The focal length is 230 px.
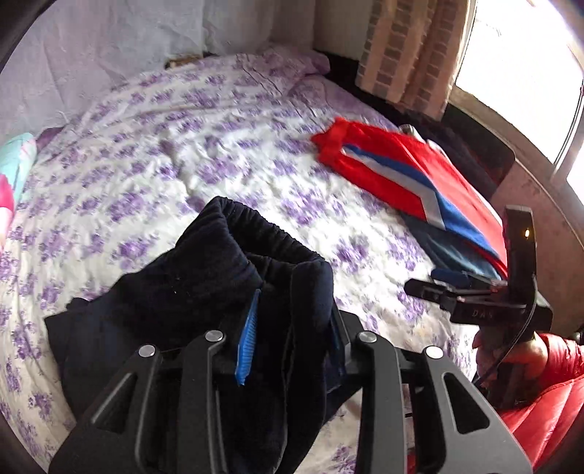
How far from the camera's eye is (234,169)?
32.7 centimetres

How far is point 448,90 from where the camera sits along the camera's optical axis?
1.363 ft

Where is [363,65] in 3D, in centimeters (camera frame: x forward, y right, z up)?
(47.8, 21.1, 50.2)

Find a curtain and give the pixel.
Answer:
(409, 55)

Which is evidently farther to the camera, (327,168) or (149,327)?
(327,168)

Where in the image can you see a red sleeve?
(548, 383)

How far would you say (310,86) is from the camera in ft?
1.88

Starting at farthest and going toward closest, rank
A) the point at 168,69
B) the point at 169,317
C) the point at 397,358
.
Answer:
the point at 168,69 → the point at 169,317 → the point at 397,358

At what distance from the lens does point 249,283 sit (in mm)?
129

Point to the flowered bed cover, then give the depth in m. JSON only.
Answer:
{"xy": [219, 146], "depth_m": 0.361}

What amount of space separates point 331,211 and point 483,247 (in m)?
0.28

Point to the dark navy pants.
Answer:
[204,292]

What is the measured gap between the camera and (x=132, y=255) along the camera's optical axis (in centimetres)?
20.8

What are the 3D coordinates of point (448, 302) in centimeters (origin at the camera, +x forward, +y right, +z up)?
(14.9, 13.3, -5.3)

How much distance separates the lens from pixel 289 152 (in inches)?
14.82

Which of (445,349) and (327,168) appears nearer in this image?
(445,349)

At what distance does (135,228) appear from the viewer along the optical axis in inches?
9.09

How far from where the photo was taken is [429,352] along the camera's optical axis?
62 millimetres

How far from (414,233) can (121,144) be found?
592 mm

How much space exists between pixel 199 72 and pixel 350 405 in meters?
0.74

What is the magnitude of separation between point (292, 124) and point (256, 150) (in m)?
0.15
